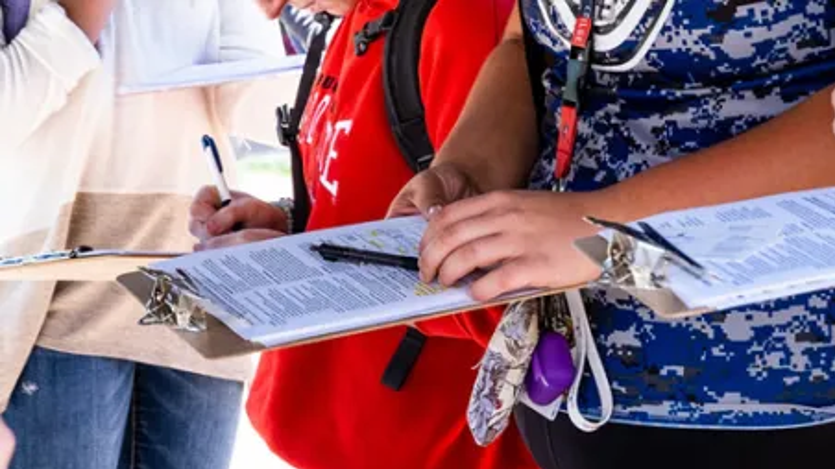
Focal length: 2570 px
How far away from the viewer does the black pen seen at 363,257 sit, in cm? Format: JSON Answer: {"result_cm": 173.9}
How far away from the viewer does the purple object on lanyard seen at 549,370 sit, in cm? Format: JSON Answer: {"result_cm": 183.0}
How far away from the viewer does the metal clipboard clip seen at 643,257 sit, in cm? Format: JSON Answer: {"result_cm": 144.1}
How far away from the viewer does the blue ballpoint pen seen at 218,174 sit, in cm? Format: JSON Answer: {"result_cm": 232.4}
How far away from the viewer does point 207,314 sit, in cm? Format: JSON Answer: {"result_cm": 162.0}
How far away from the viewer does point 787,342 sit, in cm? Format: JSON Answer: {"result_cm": 175.1}
